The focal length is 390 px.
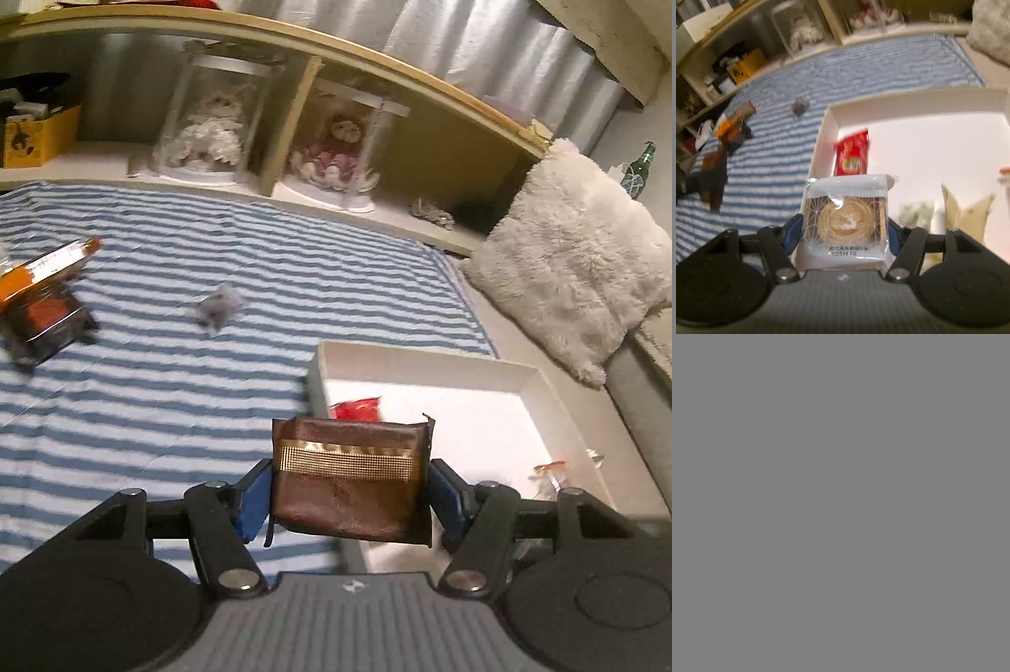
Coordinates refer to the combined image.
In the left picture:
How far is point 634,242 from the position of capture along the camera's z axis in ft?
1.759

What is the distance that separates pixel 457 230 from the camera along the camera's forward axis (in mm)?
853

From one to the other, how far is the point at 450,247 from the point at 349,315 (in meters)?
0.394

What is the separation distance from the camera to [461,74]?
76.7 centimetres

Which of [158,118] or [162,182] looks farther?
[158,118]

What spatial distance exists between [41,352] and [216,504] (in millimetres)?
276

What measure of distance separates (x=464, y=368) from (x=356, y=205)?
15.51 inches

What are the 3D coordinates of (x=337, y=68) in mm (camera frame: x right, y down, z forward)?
(-3, -448, 533)

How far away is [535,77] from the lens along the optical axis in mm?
784

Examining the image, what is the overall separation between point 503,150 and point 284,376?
2.930 ft

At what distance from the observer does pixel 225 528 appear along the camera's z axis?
76 mm

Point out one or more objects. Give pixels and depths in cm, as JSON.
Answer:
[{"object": "blue-striped bed", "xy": [147, 403], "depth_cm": 28.9}, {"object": "brown foil snack packet", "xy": [348, 481], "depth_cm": 12.3}]

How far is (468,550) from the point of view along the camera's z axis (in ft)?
0.213

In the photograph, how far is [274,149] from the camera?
1.856 feet

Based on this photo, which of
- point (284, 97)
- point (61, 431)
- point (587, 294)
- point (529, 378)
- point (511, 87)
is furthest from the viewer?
point (511, 87)

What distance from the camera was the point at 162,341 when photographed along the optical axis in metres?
0.341

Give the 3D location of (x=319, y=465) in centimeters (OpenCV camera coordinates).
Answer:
(-0.6, 4.3, 12.6)

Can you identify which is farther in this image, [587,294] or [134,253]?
[587,294]
